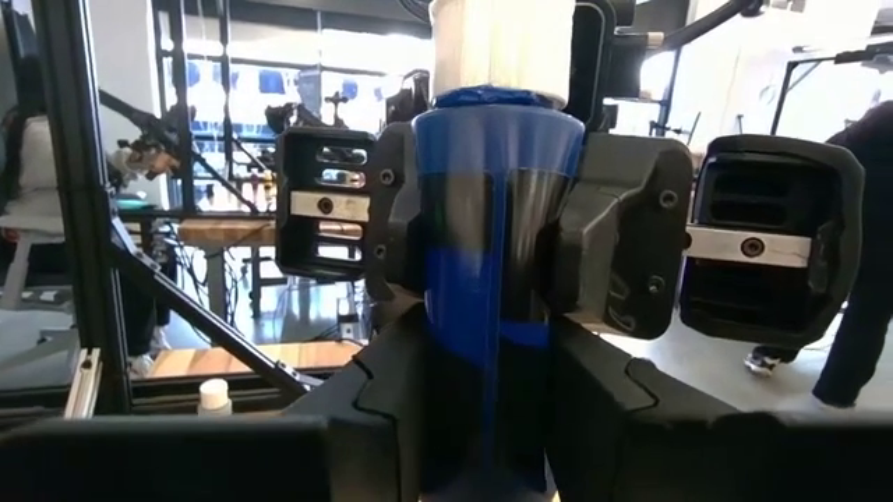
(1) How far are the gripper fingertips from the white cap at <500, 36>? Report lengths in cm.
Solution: approx 6.3 centimeters
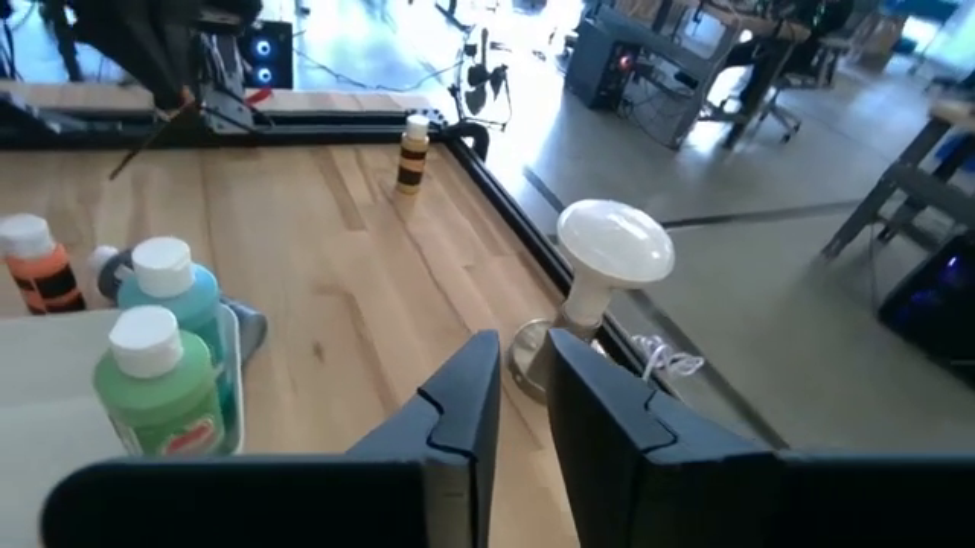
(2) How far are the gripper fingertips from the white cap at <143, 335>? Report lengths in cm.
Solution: approx 20.3 centimeters
